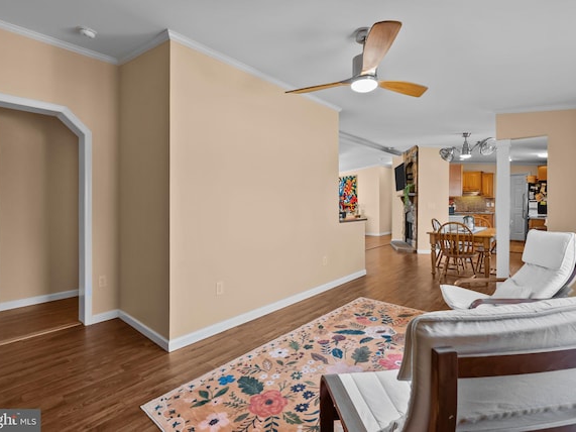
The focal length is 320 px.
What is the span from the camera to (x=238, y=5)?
224 cm

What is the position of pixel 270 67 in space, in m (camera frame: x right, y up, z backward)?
(-0.17, 1.49, -3.24)

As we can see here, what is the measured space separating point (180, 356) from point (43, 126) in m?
3.22

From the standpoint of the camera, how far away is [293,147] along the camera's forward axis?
3865 mm

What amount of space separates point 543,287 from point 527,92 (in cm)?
261

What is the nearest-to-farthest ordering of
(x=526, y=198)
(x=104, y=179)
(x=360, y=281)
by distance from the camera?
(x=104, y=179) → (x=360, y=281) → (x=526, y=198)

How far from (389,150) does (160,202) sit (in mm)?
6598

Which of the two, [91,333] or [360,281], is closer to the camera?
[91,333]

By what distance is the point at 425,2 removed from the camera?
2.15m

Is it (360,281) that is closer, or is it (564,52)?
(564,52)

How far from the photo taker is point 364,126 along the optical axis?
571 centimetres

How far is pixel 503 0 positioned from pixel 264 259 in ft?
9.52

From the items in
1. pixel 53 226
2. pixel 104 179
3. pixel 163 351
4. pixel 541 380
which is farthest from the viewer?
pixel 53 226

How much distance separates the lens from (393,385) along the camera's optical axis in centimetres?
136

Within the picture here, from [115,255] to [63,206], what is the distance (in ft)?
4.45

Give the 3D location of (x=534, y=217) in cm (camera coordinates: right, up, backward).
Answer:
(679, -4, -877)

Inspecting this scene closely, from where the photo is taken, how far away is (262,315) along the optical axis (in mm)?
3462

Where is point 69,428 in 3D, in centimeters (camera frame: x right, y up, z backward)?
(-118, -114, -175)

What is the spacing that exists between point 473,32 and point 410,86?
2.02 ft

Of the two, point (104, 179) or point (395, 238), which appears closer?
point (104, 179)

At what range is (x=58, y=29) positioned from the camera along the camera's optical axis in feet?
8.59

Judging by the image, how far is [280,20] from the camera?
2.41 meters

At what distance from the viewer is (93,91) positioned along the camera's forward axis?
3100 mm
